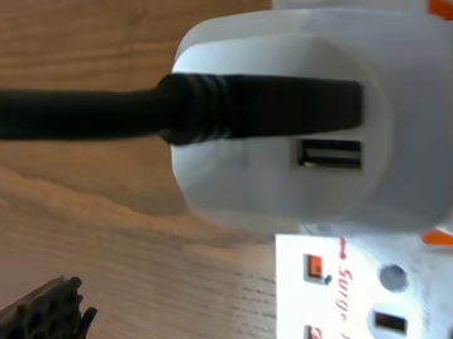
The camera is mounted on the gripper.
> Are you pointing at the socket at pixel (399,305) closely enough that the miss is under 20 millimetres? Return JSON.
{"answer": false}
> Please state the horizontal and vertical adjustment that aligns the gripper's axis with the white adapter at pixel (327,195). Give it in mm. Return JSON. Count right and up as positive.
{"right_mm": 12, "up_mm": 31}
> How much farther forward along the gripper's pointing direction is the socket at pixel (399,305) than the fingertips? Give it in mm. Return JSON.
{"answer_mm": 10}
